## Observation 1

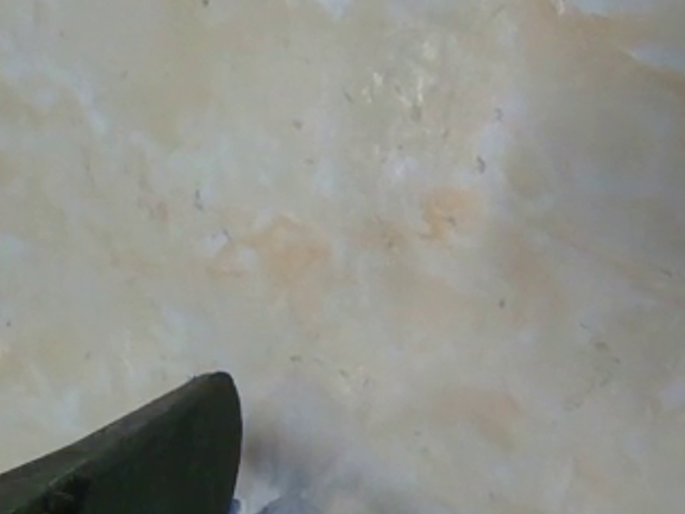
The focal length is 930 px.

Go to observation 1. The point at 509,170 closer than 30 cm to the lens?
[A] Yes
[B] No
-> [A] Yes
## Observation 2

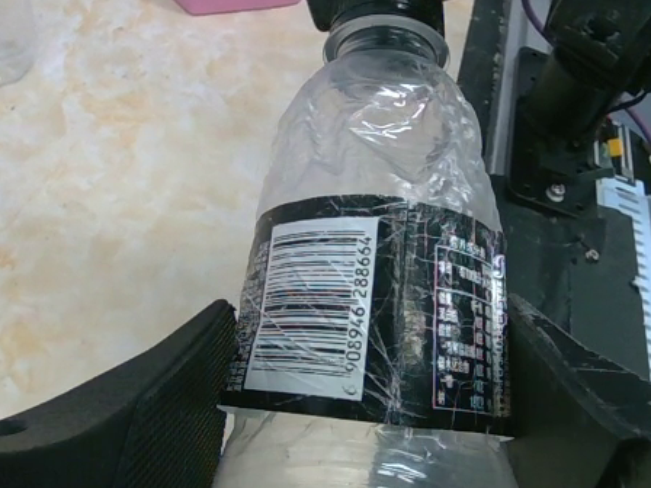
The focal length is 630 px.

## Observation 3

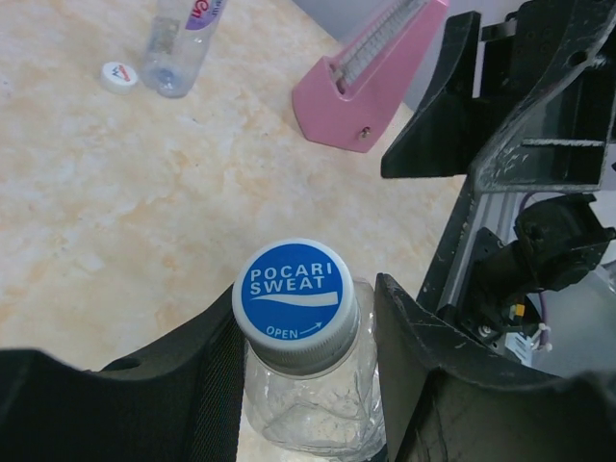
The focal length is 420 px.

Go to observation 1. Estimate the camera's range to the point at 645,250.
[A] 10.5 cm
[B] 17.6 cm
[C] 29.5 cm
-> [B] 17.6 cm
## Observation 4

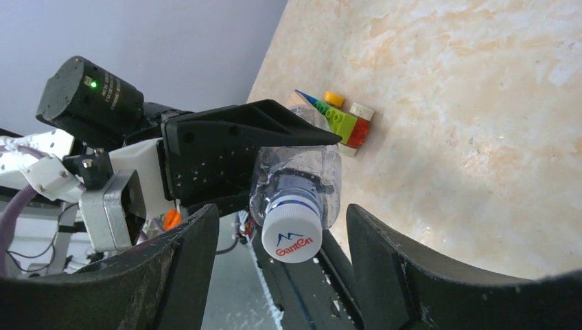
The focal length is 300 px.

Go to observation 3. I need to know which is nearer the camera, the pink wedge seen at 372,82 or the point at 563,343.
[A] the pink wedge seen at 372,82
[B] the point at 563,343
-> [A] the pink wedge seen at 372,82
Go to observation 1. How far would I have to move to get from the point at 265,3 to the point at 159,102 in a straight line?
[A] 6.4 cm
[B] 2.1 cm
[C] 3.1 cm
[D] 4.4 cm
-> [D] 4.4 cm
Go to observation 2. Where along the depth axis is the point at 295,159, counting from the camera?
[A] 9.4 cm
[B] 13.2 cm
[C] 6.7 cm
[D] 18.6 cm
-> [B] 13.2 cm
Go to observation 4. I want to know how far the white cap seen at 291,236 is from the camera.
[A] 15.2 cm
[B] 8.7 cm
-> [A] 15.2 cm
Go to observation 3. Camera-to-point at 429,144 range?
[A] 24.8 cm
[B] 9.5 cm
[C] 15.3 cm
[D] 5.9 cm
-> [A] 24.8 cm
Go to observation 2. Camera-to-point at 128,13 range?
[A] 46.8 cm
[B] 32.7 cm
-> [A] 46.8 cm
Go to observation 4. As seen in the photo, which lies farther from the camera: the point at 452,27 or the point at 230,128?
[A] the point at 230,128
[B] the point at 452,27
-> [B] the point at 452,27
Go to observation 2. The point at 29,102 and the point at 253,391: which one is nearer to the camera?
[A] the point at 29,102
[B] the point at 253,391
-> [B] the point at 253,391
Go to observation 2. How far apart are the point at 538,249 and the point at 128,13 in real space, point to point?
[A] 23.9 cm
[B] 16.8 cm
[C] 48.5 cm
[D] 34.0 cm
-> [D] 34.0 cm
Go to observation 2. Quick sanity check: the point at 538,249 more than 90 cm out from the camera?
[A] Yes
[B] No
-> [B] No
